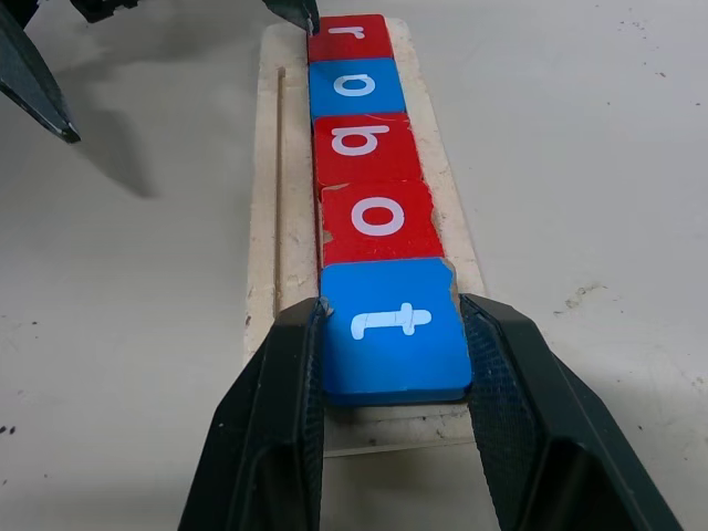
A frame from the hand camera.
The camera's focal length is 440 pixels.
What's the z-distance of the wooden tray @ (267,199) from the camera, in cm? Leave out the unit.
13.2
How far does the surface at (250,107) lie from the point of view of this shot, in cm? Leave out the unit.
16.1
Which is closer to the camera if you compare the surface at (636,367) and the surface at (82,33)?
surface at (636,367)
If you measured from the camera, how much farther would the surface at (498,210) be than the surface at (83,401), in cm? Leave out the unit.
2.7
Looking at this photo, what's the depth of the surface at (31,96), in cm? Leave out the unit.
11.1
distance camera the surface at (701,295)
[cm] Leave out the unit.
11.5
